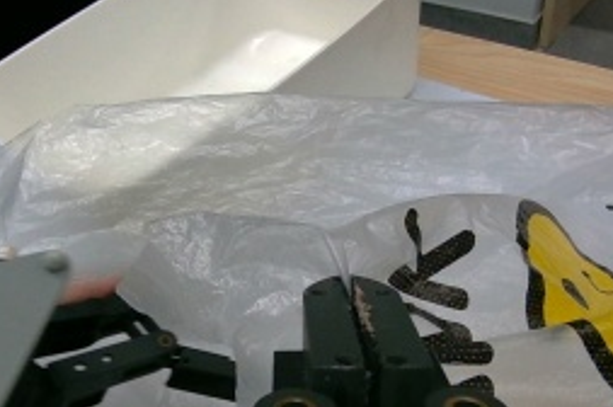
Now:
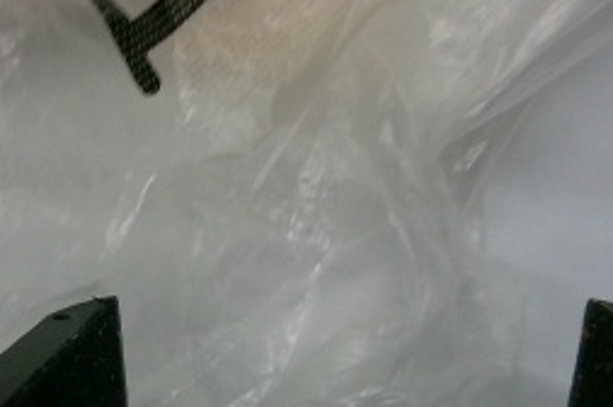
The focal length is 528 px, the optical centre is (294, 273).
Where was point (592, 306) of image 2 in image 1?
on the gripper
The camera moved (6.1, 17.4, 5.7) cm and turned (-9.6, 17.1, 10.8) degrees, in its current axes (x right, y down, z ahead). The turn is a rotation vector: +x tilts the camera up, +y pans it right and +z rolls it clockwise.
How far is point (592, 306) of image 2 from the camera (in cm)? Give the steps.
Match in image 1: it moves with the camera, so can't triangulate
Depth: about 8.7 cm
